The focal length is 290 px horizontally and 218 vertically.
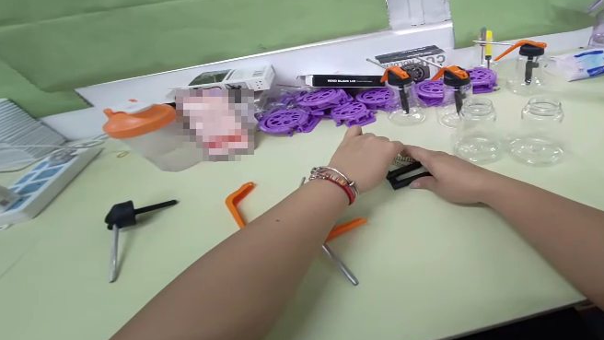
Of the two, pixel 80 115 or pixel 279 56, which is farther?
pixel 80 115

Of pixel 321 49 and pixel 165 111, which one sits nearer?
pixel 165 111

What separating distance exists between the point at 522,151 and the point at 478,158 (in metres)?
0.064

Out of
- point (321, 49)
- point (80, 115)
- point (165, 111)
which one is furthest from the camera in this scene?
point (80, 115)

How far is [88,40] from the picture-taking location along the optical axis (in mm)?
593

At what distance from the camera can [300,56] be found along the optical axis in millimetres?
638

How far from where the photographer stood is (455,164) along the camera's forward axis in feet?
1.066

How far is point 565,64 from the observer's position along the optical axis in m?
0.437

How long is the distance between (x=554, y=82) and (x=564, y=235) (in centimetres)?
46.4

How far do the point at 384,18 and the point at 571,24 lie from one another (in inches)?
19.35

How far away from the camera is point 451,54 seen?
1.880 ft

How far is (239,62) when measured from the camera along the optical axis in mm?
651

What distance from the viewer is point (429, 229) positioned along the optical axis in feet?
1.105

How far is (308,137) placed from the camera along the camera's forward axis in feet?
1.917

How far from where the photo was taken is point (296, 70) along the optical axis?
25.88 inches

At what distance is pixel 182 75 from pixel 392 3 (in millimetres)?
498

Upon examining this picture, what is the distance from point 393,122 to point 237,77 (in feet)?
1.061

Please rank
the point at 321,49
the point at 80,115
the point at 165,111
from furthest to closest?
the point at 80,115, the point at 321,49, the point at 165,111

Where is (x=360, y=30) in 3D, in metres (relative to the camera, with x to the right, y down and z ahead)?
(0.111, -0.396, 0.571)

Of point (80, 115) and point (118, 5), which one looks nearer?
point (118, 5)

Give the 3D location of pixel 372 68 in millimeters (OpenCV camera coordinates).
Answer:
(148, -297, 618)

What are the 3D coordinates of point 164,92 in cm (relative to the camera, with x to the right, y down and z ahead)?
(-25.9, -20.1, 63.9)

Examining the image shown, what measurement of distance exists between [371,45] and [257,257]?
0.577 meters
